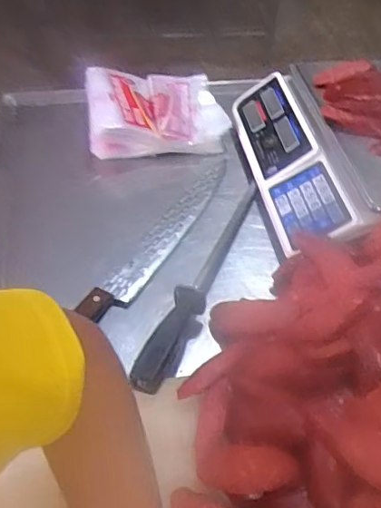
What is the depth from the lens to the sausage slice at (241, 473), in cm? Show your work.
Edge pixels: (196, 469), (299, 469)
True size parallel to the image plane ≈ 8.5 cm
Apparent size = 299 − 196 = 103 px
Focal length ≈ 540 px
Distance = focal length × true size / apparent size = 540 × 8.5 / 103 = 44.6 cm
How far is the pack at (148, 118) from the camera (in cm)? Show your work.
Edge pixels: (88, 129), (231, 121)
True size parallel to the image plane ≈ 20.6 cm
Apparent size = √((231 − 88)² + (129 − 121)²) = 143 px
Distance = focal length × true size / apparent size = 540 × 20.6 / 143 = 77.8 cm
